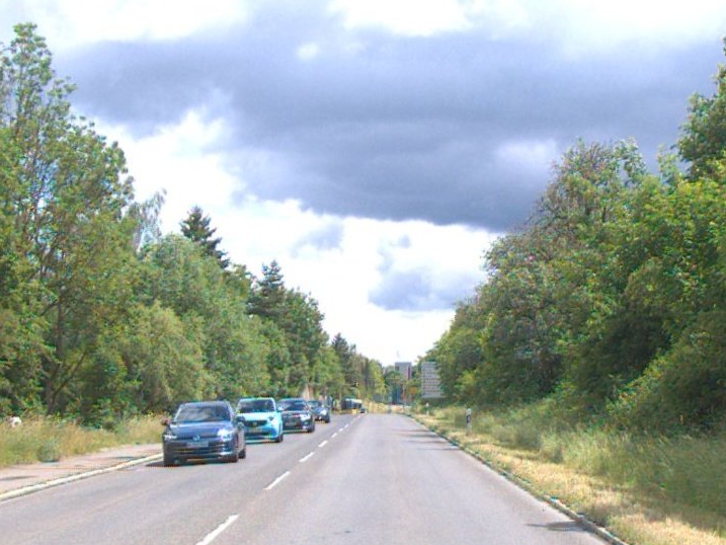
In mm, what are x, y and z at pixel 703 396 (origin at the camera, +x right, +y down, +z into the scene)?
(7645, 2660, 36411)

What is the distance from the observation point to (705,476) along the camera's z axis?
2340 centimetres

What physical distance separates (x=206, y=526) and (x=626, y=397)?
2566 centimetres

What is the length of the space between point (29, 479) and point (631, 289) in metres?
20.3

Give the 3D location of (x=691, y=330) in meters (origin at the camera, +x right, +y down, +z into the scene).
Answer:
(7.62, 1.28, 37.66)

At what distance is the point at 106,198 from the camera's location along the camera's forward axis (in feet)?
211

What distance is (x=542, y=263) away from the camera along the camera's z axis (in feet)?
189

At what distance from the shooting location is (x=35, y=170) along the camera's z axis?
57.5m

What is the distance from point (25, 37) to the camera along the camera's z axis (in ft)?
197

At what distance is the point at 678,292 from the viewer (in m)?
39.4

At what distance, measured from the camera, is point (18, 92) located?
192 feet

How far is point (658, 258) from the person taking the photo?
40211 millimetres

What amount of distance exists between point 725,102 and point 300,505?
30.9 meters

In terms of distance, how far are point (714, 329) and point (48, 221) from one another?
28.9 metres

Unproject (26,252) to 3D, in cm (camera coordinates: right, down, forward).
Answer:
(-1090, -58, 5377)

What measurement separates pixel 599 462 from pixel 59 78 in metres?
33.5

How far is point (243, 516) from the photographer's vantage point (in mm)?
20643

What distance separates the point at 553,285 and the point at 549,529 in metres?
38.4
